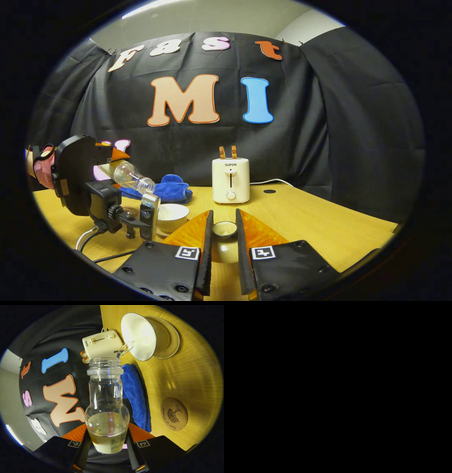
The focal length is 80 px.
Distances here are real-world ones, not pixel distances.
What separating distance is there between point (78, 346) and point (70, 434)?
0.707m

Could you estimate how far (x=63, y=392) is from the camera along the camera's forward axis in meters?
0.510

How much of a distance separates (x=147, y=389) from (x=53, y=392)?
2.133 feet

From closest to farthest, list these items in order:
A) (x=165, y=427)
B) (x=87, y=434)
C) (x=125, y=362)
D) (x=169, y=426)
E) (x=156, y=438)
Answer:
(x=156, y=438) < (x=87, y=434) < (x=169, y=426) < (x=165, y=427) < (x=125, y=362)

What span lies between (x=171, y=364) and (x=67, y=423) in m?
0.740

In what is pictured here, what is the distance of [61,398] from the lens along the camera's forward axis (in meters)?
0.502

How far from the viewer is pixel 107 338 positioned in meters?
0.280

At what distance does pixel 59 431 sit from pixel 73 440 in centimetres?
73.4

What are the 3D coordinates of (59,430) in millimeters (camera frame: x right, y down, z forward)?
(-500, 447, 505)

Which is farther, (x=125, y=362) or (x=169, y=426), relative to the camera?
(x=125, y=362)

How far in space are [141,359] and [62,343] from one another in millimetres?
776

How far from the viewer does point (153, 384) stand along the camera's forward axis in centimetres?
22.1

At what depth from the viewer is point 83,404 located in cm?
53.4

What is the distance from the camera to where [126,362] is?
405mm

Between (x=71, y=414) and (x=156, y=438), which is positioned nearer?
(x=156, y=438)

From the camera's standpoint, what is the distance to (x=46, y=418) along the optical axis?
1.612 feet

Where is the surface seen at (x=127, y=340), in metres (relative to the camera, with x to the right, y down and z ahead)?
(0.036, -0.124, 0.140)

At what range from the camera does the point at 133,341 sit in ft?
0.414

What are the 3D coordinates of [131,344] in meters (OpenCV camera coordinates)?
(0.042, -0.109, 0.138)

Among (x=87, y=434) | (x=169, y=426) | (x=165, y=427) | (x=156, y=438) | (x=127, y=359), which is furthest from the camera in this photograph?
(x=127, y=359)

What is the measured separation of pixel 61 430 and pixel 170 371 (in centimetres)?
86.4

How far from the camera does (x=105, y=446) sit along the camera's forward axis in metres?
0.087

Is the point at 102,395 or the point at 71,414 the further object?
the point at 71,414
